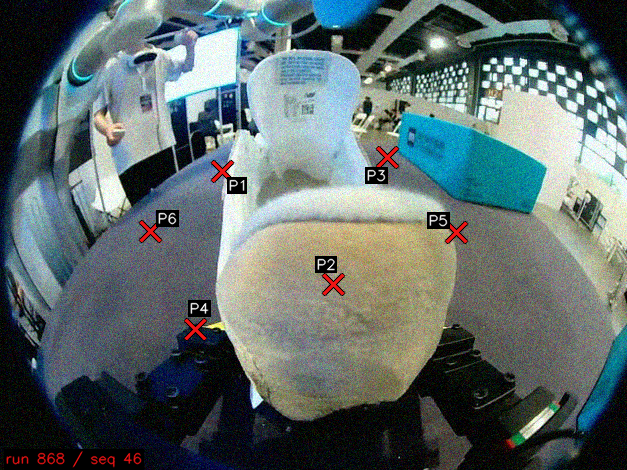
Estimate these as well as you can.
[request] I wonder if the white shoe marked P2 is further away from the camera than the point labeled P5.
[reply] No.
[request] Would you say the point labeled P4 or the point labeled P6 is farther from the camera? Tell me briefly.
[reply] That's the point labeled P6.
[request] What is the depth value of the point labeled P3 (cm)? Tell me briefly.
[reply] It's 53.4cm away.
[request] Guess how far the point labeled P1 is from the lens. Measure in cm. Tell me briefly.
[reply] Roughly 40.0cm from the viewpoint.
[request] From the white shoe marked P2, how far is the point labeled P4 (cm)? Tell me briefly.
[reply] Around 6.9cm.
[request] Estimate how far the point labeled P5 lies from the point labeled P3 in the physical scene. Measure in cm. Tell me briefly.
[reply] I get 37.1cm.
